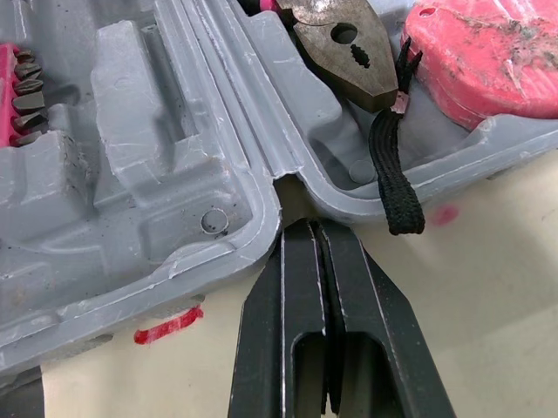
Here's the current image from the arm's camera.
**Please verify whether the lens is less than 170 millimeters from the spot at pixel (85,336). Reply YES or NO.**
YES

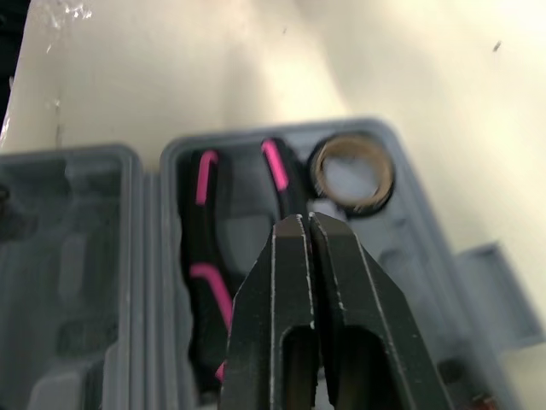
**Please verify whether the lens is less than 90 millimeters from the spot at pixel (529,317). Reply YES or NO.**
NO

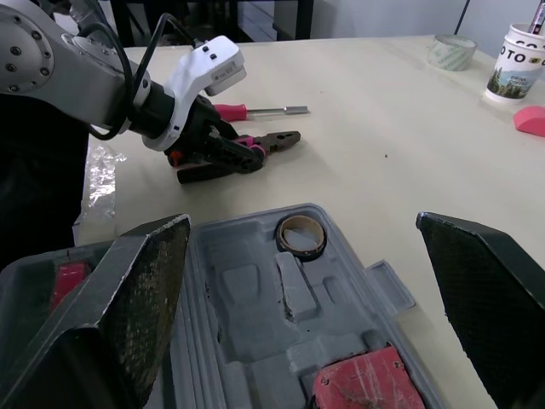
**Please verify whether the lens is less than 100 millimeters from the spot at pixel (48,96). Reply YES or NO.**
NO

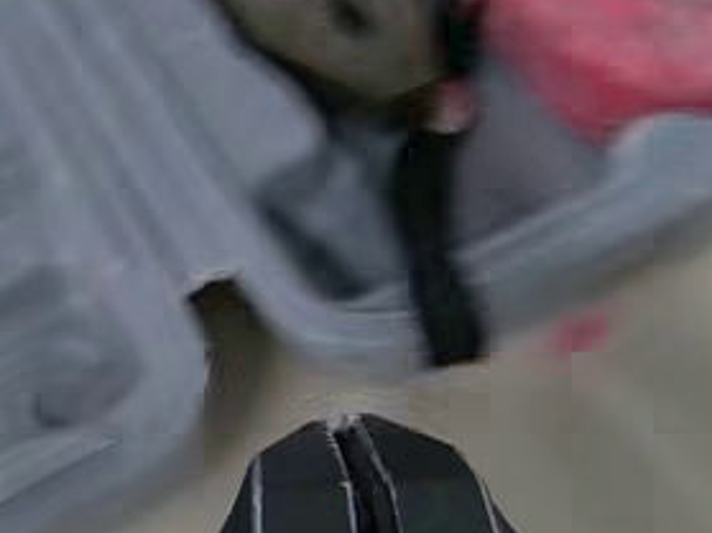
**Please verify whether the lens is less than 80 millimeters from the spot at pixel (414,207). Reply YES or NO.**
NO

